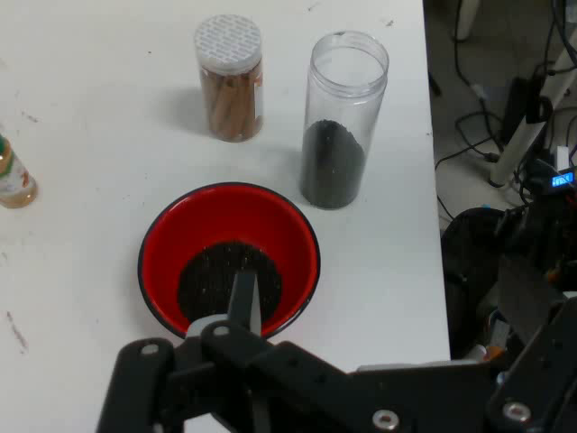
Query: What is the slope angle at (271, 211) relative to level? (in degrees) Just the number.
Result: 70
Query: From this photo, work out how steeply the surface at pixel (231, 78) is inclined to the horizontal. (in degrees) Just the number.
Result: 87
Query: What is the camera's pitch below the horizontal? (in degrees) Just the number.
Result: 60
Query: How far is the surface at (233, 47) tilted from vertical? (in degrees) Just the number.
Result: 89
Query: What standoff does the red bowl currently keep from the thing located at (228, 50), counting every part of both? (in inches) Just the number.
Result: 3.6
